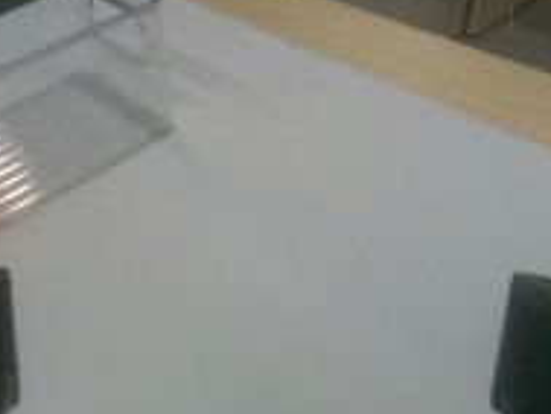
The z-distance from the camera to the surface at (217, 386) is 22.9 centimetres.
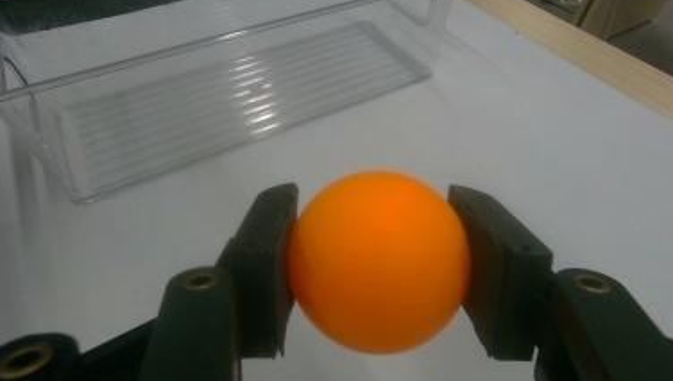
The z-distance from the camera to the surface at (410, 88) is 28.2 centimetres.
